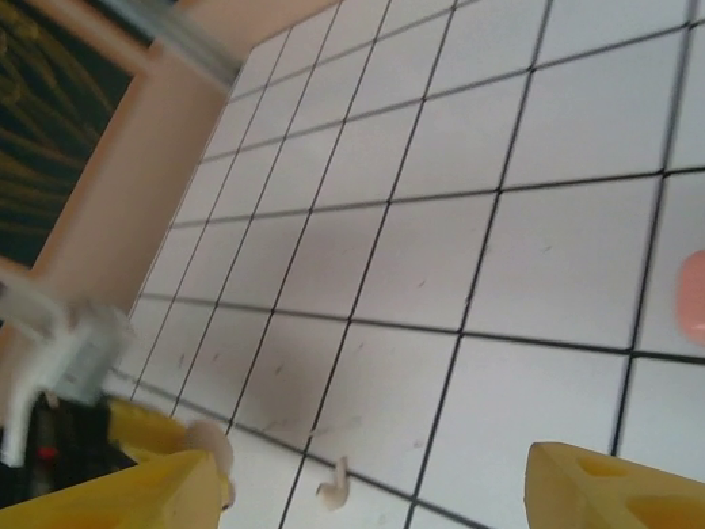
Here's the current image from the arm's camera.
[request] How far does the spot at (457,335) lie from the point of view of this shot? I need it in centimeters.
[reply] 32.7 centimeters
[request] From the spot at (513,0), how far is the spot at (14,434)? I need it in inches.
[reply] 17.6 inches
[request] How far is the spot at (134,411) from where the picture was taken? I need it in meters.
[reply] 0.297 meters
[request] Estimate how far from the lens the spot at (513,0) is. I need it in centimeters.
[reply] 43.1 centimeters
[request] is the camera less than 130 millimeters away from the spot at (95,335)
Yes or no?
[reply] No
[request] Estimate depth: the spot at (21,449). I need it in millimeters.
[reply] 238 millimeters
